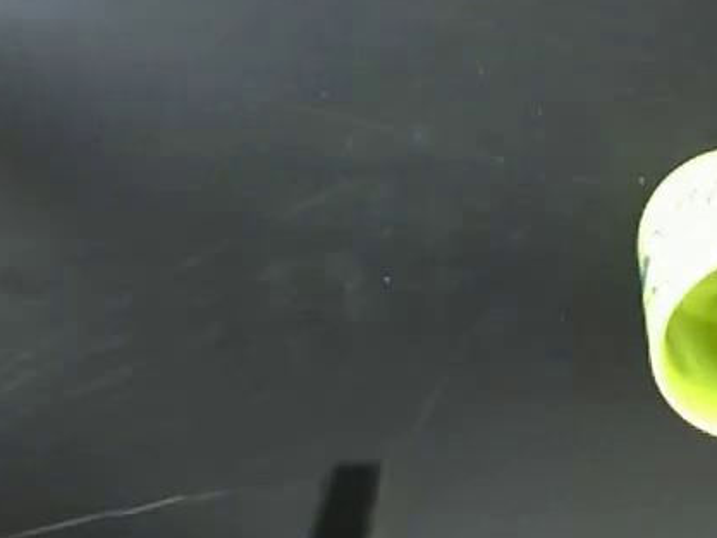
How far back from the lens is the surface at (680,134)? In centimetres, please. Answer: Around 52.0cm.
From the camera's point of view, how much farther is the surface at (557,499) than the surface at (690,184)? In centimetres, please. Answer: Around 10.7cm.
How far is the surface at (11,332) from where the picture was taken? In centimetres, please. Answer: Around 60.5cm.
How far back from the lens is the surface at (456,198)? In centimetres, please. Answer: Around 54.6cm.
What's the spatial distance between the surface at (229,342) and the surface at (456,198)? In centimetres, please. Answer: Around 12.9cm.
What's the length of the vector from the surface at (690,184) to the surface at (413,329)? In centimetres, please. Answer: Around 14.5cm.
